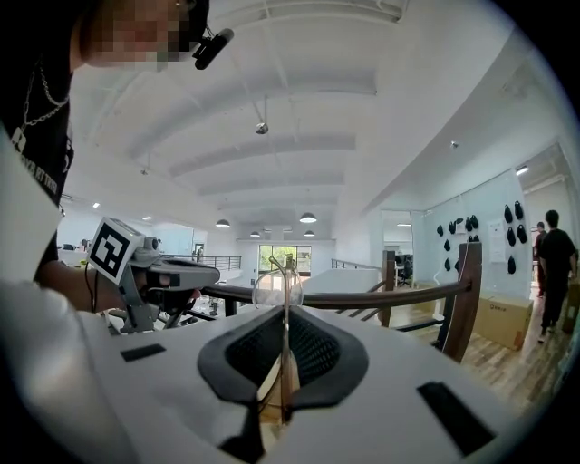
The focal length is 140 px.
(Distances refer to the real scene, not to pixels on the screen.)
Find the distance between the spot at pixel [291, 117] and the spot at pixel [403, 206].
Looks like 3.22 metres.
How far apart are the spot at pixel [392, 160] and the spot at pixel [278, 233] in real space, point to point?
About 4.79 metres apart.
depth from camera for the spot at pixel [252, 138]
2.60 metres.
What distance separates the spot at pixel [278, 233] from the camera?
I'd estimate 5.72 metres.
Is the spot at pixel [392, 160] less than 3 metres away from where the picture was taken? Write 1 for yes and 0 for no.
1
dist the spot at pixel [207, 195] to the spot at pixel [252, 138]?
I'd say 3.09 metres.
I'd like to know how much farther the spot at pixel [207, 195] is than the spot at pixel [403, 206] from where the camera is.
It's 1.80 metres deeper.
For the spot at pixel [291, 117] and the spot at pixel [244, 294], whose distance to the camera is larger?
The spot at pixel [291, 117] is the more distant one.
